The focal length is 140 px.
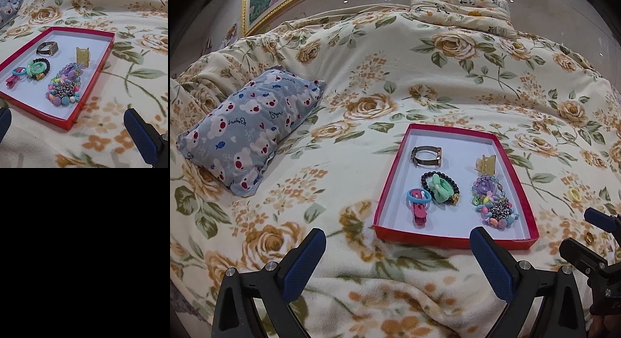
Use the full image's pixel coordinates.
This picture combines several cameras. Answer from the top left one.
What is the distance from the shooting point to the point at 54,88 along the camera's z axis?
237 mm

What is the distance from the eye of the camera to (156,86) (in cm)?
22.7

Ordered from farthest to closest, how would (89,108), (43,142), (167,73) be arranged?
1. (167,73)
2. (89,108)
3. (43,142)

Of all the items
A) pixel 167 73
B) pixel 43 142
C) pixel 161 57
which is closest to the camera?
pixel 43 142

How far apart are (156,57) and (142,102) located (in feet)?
0.479

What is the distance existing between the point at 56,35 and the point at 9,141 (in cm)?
36.4

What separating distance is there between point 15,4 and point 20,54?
570 millimetres

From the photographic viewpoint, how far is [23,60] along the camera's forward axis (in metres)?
0.325

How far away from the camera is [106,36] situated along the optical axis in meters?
0.365

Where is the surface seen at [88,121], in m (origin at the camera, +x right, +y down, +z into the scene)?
(0.007, 0.054, 0.189)

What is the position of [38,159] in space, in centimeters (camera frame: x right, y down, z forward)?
(-5.0, 9.1, 13.5)

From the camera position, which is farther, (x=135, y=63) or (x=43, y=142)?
(x=135, y=63)

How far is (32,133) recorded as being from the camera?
17.4cm

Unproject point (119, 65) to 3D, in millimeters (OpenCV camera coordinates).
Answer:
(78, -40, 289)

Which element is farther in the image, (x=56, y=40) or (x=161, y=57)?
(x=56, y=40)

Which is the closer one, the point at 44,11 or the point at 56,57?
the point at 56,57

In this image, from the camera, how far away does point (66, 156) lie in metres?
0.145

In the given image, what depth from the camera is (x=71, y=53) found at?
0.335 metres

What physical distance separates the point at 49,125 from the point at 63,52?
0.211m

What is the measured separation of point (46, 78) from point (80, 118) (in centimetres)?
12.1

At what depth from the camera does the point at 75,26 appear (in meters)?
0.483

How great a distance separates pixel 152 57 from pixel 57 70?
22.7cm

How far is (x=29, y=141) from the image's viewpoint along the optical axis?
150mm
